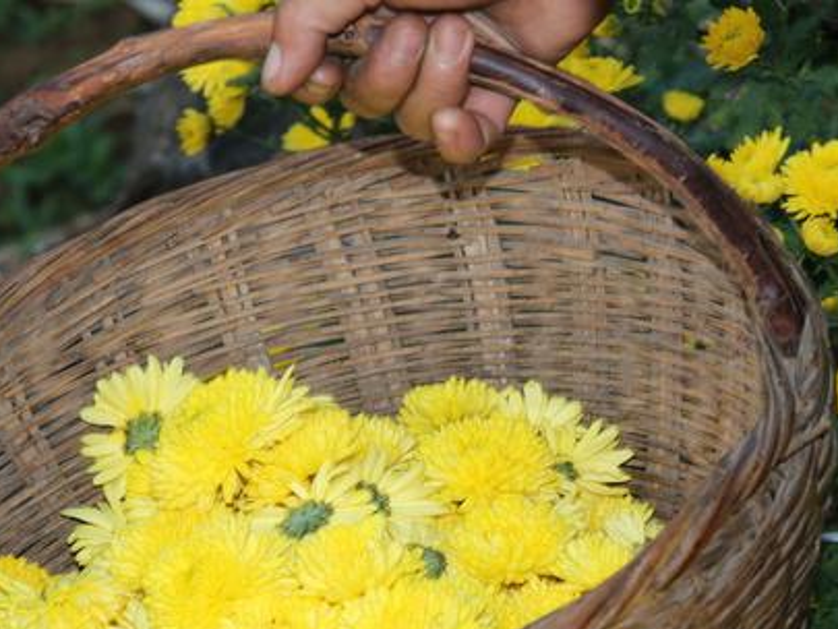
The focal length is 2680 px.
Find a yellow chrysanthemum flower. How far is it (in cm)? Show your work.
Location: (224, 437)
Edge pixels: (154, 497), (290, 375)
Apparent size = √((290 − 154)² + (497 − 375)²) = 183 px
True size ≈ 6.7 cm
Depth = focal length × true size ÷ apparent size = 2680 × 6.7 ÷ 183 = 98.1 cm
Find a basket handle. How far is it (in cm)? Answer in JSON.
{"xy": [178, 54], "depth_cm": 90.5}
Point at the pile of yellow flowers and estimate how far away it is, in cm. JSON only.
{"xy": [278, 563], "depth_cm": 92.6}
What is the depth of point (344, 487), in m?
0.962
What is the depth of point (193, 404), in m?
0.998
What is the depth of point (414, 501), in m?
0.969
